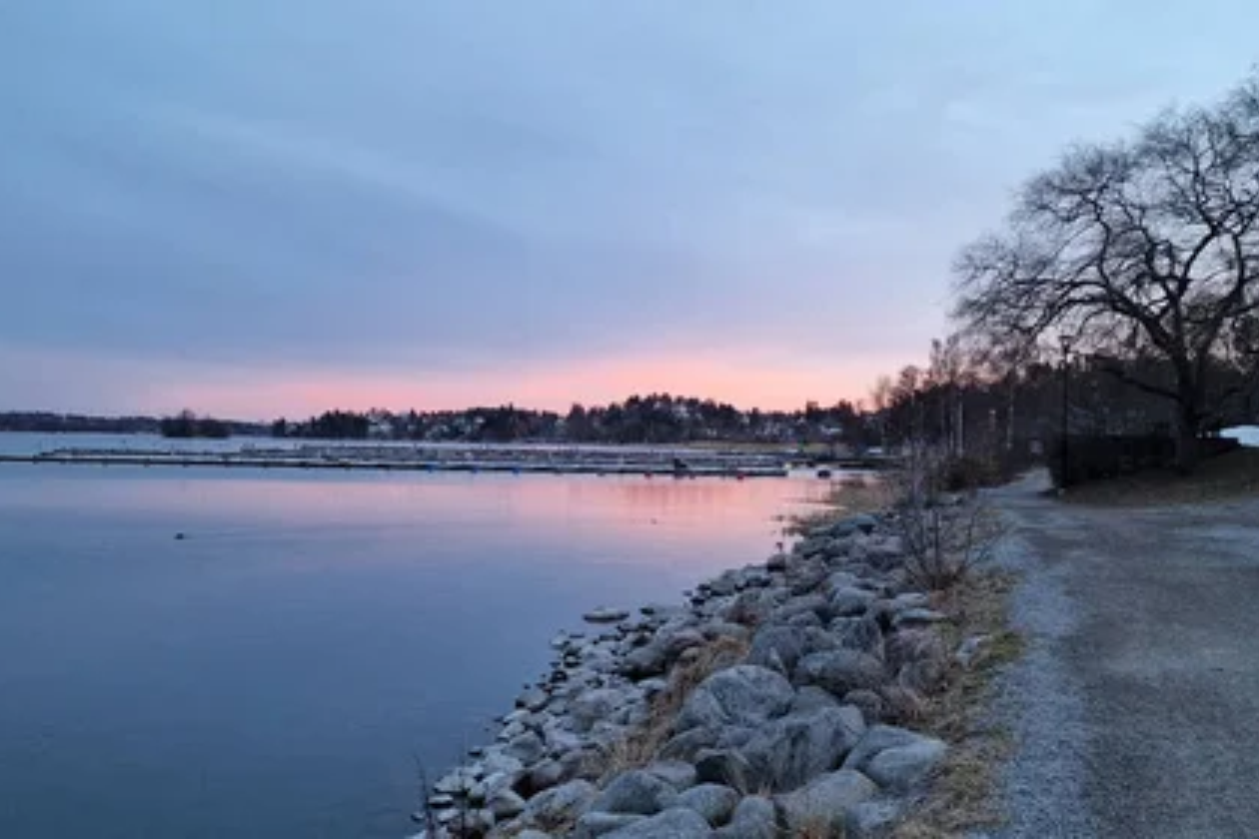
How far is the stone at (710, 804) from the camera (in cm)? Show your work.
Edges: (680, 792), (729, 817)
Physical span ~ 29.2 cm
Span in the image = sqrt((729 - 680)**2 + (817 - 792)**2) = 55 px
Focal length ~ 1130 px
Depth = focal length * physical span / span in the image = 1130 * 29.2 / 55 = 599.9 cm
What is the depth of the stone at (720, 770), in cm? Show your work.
Edges: (695, 765), (751, 784)
Physical span ~ 34.0 cm
Span in the image = sqrt((751 - 695)**2 + (784 - 765)**2) = 59 px
Depth = focal length * physical span / span in the image = 1130 * 34.0 / 59 = 651.2 cm
